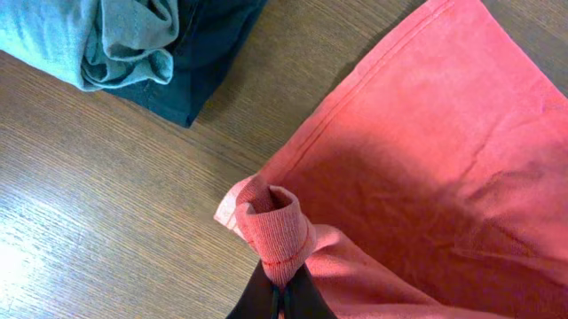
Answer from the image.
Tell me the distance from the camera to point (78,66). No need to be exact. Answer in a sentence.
The distance from the camera to point (78,66) comes out to 15 centimeters.
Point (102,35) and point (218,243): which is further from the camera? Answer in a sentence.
In this photo, of point (102,35) and point (218,243), the more distant one is point (218,243).
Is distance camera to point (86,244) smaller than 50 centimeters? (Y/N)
Y
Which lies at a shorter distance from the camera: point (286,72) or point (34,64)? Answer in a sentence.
In the depth comparison of point (286,72) and point (34,64), the closer one is point (34,64).
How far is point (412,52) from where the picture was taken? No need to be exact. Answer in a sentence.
The z-distance from the camera to point (412,52) is 27 centimeters.
